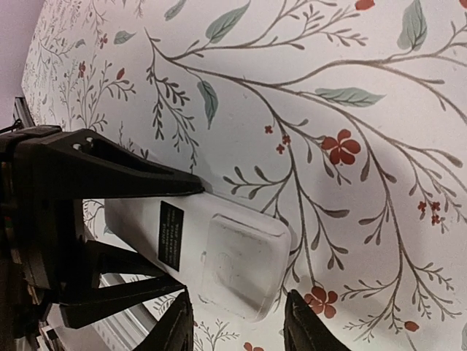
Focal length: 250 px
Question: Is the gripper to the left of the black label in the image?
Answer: No.

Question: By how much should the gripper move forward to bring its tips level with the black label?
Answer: 4.0 cm.

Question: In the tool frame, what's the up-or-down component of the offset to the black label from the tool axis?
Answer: Up by 1.1 cm.

